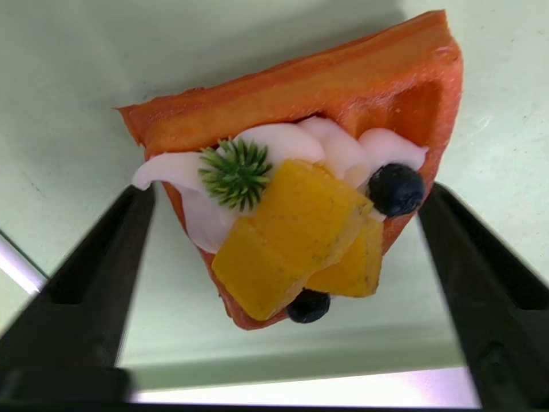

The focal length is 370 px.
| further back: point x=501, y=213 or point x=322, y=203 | Point x=501, y=213. |
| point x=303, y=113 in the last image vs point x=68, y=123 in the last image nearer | Point x=303, y=113 in the last image. |
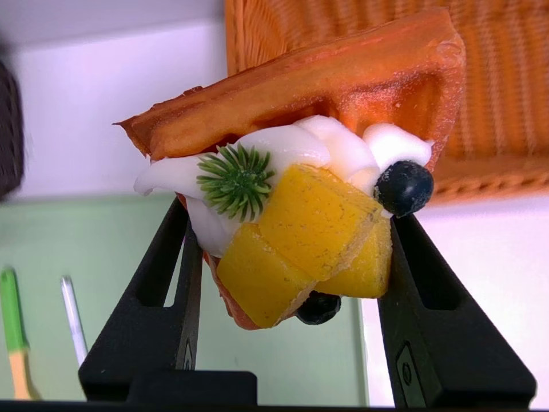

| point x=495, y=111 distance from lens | 32.2 cm. |
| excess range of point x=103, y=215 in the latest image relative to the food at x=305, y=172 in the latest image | 26.6 cm. |
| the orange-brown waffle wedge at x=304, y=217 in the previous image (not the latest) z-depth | 7.9 cm. |
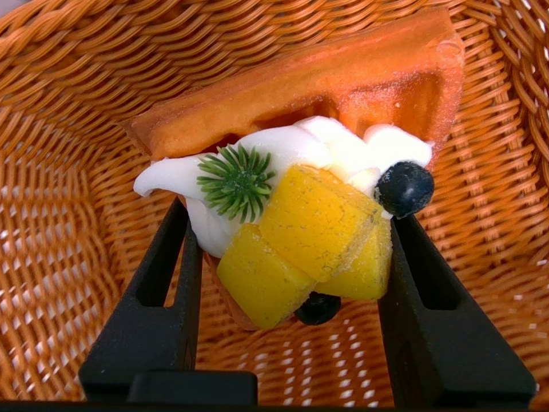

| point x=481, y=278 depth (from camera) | 18.0 cm. |
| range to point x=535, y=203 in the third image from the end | 14.6 cm. |
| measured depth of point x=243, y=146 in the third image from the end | 8.4 cm. |
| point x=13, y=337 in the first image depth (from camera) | 6.2 cm. |
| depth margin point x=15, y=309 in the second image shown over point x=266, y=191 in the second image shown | 24.7 cm. |
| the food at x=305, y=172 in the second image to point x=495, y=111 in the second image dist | 30.5 cm. |
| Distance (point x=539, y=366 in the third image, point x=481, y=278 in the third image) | 5.1 cm. |
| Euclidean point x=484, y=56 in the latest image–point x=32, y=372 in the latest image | 25.5 cm. |
